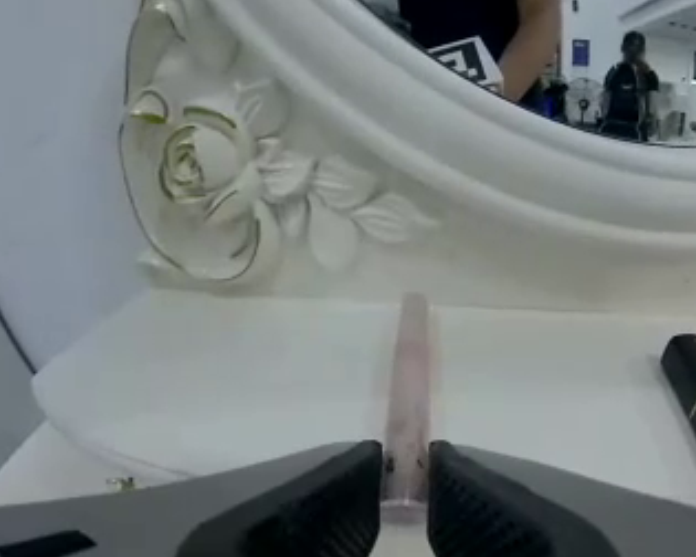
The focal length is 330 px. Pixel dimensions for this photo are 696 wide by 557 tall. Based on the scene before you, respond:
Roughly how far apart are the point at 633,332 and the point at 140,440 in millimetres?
254

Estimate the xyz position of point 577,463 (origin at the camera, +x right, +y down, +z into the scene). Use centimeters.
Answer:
(8.0, 6.8, 9.3)

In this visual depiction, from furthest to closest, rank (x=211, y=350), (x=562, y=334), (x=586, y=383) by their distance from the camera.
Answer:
(x=211, y=350) > (x=562, y=334) > (x=586, y=383)

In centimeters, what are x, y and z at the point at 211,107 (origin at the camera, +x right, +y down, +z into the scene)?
(-7.7, -9.3, 17.0)

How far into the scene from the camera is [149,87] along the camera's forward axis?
18.2 centimetres

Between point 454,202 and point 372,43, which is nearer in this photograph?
point 372,43

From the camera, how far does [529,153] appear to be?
0.397 ft

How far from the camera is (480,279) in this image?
0.577ft

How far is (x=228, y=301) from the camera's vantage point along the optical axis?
236mm

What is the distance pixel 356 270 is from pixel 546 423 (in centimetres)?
13.0

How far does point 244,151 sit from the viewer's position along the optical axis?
0.178 m

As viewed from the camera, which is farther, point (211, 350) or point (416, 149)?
point (211, 350)

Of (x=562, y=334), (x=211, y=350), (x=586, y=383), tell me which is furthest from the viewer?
(x=211, y=350)

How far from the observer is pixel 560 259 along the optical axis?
154mm

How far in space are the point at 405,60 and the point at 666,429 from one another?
188mm

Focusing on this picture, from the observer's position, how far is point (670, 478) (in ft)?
0.243

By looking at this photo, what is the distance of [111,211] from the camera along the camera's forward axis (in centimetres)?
25.1

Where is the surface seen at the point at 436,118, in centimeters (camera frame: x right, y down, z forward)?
(3.6, -6.8, 12.9)

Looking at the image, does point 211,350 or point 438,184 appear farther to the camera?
point 211,350

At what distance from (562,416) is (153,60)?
0.933ft

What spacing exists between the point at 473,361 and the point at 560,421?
4.9 cm

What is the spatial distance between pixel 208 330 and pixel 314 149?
0.128 m

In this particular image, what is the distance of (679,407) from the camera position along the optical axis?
3.72 inches
